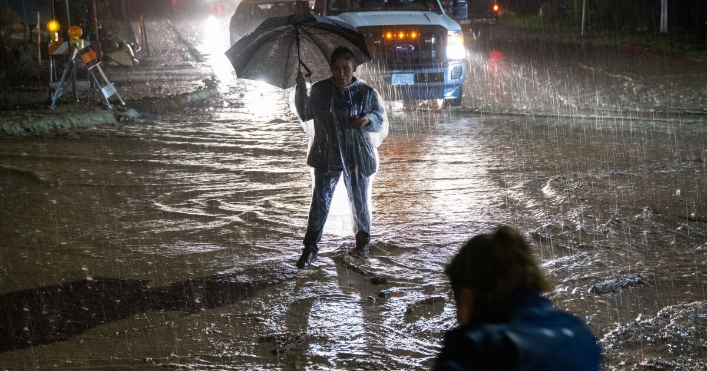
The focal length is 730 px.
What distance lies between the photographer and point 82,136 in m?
11.4

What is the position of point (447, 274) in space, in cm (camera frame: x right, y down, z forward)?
(27, 25, 209)

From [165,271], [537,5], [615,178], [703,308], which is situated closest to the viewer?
[703,308]

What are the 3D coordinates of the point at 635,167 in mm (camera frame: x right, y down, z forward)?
(3220, -205, 8383)

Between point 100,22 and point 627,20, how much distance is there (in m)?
17.6

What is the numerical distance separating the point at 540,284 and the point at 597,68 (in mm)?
15978

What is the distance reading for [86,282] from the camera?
534cm

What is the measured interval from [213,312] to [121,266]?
4.05 ft

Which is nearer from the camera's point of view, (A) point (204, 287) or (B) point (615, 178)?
(A) point (204, 287)

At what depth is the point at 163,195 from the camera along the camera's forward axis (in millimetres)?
7852

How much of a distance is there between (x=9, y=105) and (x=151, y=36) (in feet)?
60.5

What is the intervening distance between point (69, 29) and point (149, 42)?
52.1ft

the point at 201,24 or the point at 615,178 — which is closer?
the point at 615,178

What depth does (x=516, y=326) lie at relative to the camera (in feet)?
6.02

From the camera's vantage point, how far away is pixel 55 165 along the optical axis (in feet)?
30.5

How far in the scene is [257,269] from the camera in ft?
18.7

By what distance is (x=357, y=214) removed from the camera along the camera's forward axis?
231 inches

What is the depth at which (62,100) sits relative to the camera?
13.8m

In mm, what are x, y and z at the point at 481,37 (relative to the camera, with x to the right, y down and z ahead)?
(4687, -5423, 26969)

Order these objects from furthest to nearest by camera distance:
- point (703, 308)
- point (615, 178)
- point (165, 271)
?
point (615, 178)
point (165, 271)
point (703, 308)

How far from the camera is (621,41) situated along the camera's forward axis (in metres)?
22.1

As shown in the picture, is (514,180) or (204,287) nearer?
(204,287)

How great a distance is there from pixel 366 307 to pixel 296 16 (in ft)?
7.23
